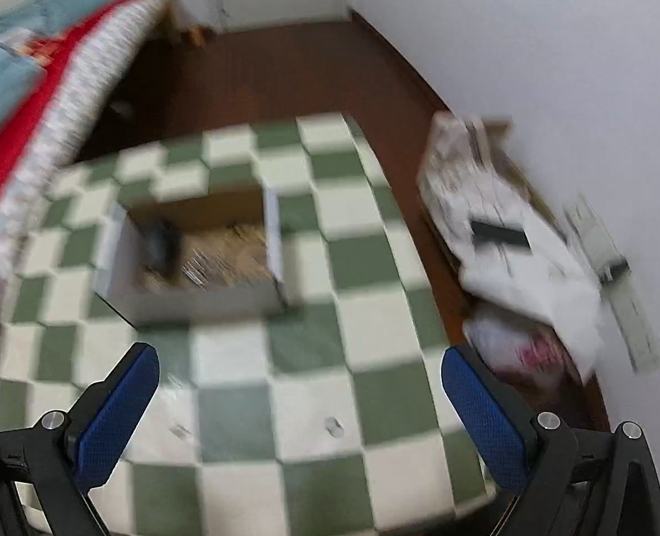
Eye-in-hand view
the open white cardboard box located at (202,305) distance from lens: 0.32 metres.
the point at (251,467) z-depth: 0.27 metres.
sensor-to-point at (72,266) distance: 0.38 metres.
